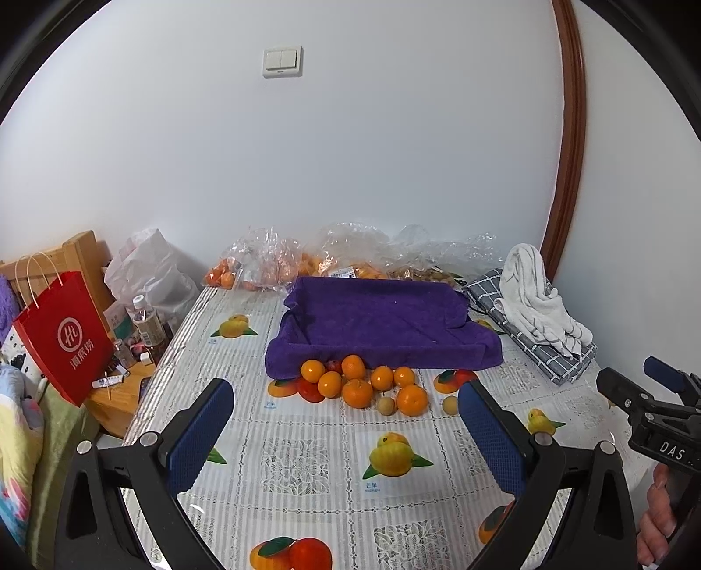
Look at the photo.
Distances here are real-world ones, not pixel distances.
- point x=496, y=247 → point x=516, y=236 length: 19.6 centimeters
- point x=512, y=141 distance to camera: 51.2 centimeters
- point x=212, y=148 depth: 50.9 centimeters
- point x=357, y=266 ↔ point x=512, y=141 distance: 54.5 centimeters
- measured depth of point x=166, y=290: 54.9 centimeters
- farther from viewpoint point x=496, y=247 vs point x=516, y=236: Point x=516, y=236
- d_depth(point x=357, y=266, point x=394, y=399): 24.5 centimeters
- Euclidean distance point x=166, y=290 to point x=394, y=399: 56.5 centimeters
